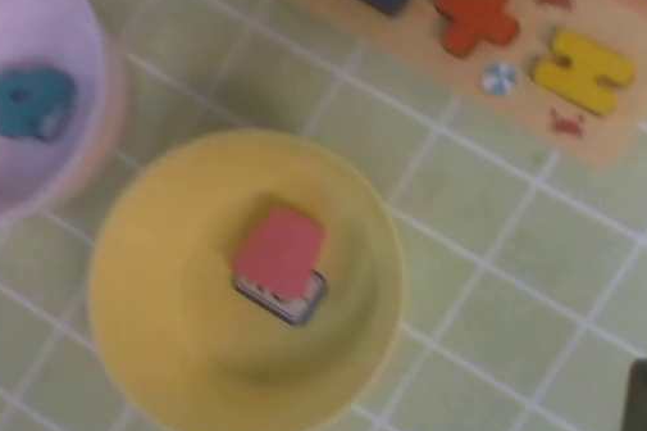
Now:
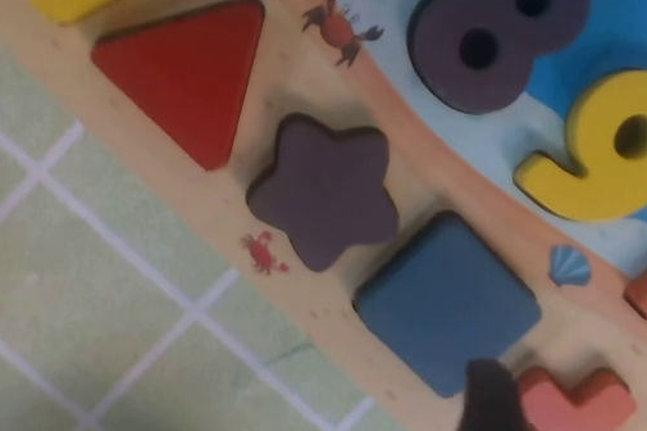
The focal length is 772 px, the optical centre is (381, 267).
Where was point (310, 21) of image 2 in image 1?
out of view
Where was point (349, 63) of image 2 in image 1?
out of view
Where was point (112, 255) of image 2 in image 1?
[206, 2]
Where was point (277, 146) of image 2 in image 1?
out of view
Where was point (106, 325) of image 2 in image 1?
[211, 43]
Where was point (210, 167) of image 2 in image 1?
out of view
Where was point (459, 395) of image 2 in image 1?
[410, 21]
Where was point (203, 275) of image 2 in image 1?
out of view
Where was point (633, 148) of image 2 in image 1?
out of view
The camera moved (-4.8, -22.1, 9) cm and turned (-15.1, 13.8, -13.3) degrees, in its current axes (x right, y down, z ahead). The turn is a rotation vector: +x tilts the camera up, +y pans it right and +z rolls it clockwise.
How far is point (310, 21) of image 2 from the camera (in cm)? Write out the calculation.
Match in image 1: out of view, so can't triangulate
Depth by eye: about 17.1 cm
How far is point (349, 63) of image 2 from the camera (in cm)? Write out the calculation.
Match in image 1: out of view, so can't triangulate
Depth by eye: about 17.3 cm
